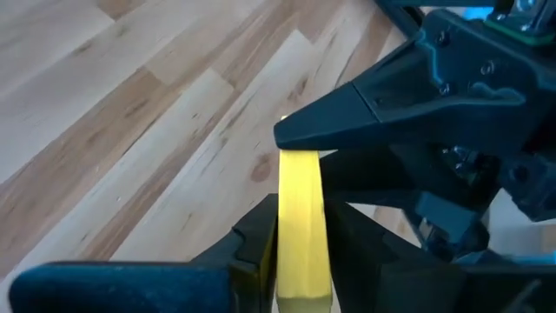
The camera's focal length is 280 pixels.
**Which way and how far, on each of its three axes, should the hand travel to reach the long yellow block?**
Left: 0.003 meters / down: 0.002 meters / back: 0.036 meters.

